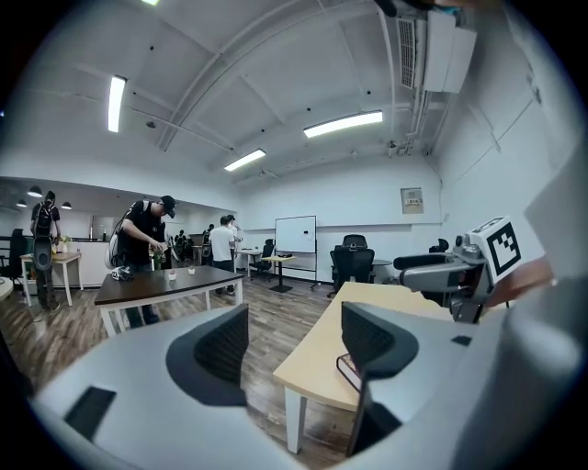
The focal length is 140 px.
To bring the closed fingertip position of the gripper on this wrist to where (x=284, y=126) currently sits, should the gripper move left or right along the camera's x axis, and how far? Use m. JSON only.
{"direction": "left", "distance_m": 0.209}

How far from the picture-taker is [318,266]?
11.043 ft

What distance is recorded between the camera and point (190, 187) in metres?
3.20

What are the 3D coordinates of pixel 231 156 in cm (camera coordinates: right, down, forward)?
(-169.3, -217.5, 325.7)

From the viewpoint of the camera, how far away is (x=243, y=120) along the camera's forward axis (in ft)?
7.20

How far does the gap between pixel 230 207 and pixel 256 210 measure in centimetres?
95.5

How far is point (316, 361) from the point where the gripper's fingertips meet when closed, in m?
0.37

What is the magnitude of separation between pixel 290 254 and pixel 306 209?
1.22 meters

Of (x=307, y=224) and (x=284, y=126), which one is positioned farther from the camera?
(x=307, y=224)

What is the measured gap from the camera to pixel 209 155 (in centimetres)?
315.5

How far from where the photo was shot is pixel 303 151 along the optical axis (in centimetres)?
307.7

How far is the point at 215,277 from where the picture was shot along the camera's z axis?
114.9 cm

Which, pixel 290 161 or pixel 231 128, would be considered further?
pixel 290 161

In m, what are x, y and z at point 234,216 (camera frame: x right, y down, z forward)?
(-2.140, -0.729, 4.700)

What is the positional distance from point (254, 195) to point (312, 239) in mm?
2629

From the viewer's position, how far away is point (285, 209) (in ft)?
12.52

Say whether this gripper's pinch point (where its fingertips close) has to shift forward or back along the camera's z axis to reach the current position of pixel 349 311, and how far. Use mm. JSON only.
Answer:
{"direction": "back", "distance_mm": 25}

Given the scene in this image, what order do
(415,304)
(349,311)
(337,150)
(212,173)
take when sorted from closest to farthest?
(349,311)
(415,304)
(337,150)
(212,173)

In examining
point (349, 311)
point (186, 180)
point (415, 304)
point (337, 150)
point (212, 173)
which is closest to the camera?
point (349, 311)

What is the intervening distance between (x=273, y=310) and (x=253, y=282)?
5.265 feet

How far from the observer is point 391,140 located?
6.097 ft

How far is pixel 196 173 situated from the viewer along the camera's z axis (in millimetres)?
3281

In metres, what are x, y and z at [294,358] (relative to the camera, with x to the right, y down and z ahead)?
(0.000, 0.357, 0.326)

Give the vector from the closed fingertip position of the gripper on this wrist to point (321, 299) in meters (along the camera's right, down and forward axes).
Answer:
(0.491, 1.136, 2.322)

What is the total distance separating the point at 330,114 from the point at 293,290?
140.46 inches

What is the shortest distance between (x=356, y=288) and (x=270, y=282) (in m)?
2.86

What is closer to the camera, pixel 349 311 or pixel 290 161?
pixel 349 311
